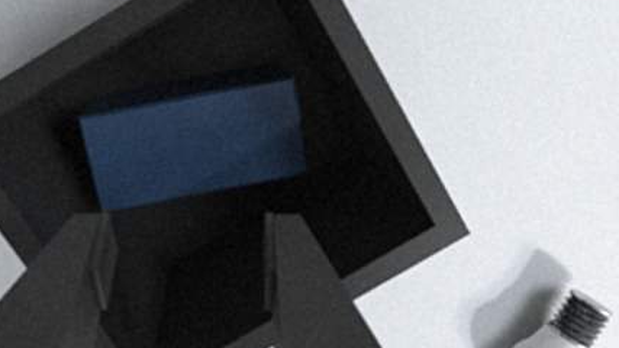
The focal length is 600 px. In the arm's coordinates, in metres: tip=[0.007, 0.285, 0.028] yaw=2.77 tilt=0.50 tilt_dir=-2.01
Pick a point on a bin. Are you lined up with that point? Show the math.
Bin: pixel (212, 239)
Going straight down, the gripper lands at: (196, 163)
Error right in the picture ≈ 0.005 m
Error up in the picture ≈ -0.042 m
Picture right, in the arm's axes = (cos(yaw), sin(yaw)) = (cos(2.77), sin(2.77)) = (-0.932, 0.363)
Picture up, in the arm's axes = (-sin(yaw), cos(yaw)) = (-0.363, -0.932)
Move = error right × picture right + error up × picture up = 0.005 × (-0.932, 0.363) + (-0.042) × (-0.363, -0.932) = (0.011, 0.041) m
Target = tip + move = (0.007, 0.285) + (0.011, 0.041) = (0.018, 0.326) m
Distance to move = √(0.011² + 0.041²) = 0.042 m
Lined up (within 0.02 m)? 0.042 ≥ 0.02, so no
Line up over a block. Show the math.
Block: pixel (194, 137)
Going straight down, the gripper lands at: (196, 163)
Error right in the picture ≈ 0.000 m
Error up in the picture ≈ 0.009 m
Picture right, in the arm's axes = (cos(yaw), sin(yaw)) = (cos(2.77), sin(2.77)) = (-0.932, 0.363)
Picture up, in the arm's axes = (-sin(yaw), cos(yaw)) = (-0.363, -0.932)
Move = error right × picture right + error up × picture up = 0.000 × (-0.932, 0.363) + 0.009 × (-0.363, -0.932) = (-0.003, -0.008) m
Target = tip + move = (0.007, 0.285) + (-0.003, -0.008) = (0.004, 0.277) m
Distance to move = √((-0.003)² + (-0.008)²) = 0.009 m
Lined up already (within 0.02 m)? 0.009 < 0.02, so yes
